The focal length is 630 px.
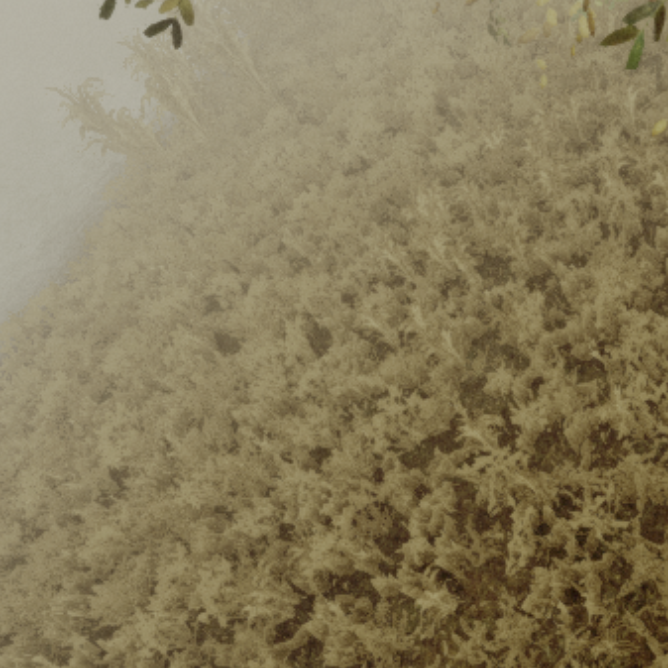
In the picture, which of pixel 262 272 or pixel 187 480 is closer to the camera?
pixel 187 480

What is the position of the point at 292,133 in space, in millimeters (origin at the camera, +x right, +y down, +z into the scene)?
(-624, -3465, 11143)

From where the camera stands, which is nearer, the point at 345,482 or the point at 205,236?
the point at 345,482

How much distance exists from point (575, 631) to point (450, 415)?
235cm

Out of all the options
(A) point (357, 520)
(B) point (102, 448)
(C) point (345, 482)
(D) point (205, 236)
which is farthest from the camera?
(D) point (205, 236)

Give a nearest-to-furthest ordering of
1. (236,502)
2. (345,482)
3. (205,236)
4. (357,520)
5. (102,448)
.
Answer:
(357,520), (345,482), (236,502), (102,448), (205,236)

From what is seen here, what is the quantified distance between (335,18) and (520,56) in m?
4.90

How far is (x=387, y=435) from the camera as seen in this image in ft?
21.9

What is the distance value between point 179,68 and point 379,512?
11101mm

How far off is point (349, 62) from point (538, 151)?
199 inches

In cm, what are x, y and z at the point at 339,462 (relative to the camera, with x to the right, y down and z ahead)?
(11, 122, 618)

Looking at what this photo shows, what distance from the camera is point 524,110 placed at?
25.3 feet

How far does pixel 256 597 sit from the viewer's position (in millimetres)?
5902

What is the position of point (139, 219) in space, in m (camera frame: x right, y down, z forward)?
(-3.19, -1.99, 11.62)

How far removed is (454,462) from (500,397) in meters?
0.80

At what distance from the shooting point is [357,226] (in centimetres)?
826

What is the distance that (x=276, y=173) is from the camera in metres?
9.91

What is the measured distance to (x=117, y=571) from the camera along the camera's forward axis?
765cm

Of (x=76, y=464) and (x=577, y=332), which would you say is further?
(x=76, y=464)

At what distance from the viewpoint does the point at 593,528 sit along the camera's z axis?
4.72m

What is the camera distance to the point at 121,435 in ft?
28.6

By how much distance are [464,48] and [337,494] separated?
23.7 ft

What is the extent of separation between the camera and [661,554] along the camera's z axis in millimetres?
4628
